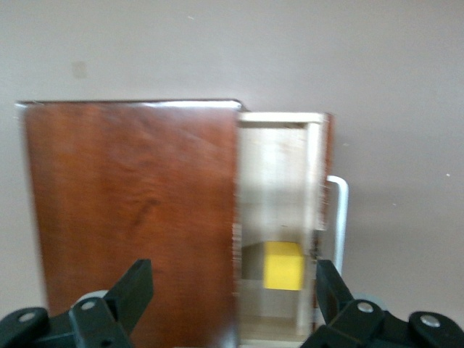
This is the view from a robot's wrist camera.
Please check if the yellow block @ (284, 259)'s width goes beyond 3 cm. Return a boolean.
true
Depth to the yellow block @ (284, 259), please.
It's roughly 37.3 cm from the lens.
